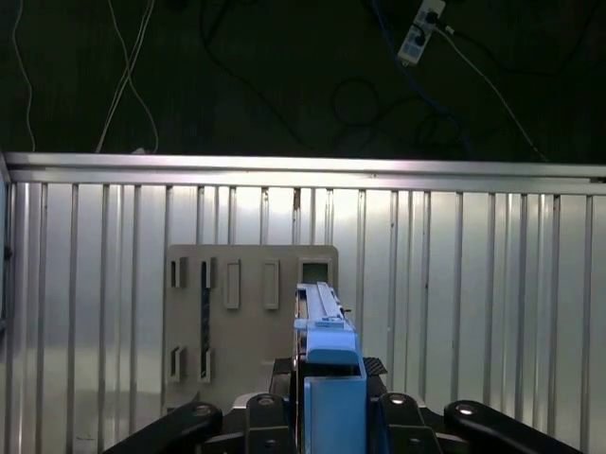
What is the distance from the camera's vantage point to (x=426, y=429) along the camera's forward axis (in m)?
0.095

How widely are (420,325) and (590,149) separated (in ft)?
4.085

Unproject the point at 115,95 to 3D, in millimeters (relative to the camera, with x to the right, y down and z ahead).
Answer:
(-653, -482, 1318)

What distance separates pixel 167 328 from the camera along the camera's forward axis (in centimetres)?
46.0

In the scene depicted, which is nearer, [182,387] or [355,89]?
[182,387]

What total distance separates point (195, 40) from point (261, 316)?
1198 millimetres

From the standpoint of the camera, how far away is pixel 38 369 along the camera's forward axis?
46.8cm

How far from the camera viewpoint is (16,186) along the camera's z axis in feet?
1.540

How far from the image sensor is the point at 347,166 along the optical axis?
0.462 meters

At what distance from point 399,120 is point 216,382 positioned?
43.24 inches

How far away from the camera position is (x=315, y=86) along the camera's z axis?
1294mm

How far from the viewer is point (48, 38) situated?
132.6 cm

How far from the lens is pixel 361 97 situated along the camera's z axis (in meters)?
1.290

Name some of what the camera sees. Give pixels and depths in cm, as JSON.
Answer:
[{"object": "grey fixture plate", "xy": [251, 331], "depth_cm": 45.4}, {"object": "disk", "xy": [327, 326], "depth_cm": 14.6}]

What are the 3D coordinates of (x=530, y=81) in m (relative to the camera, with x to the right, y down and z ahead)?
(0.793, -0.515, 1.281)

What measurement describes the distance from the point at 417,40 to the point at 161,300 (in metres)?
1.241

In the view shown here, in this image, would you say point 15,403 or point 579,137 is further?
point 579,137

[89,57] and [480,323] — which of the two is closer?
[480,323]
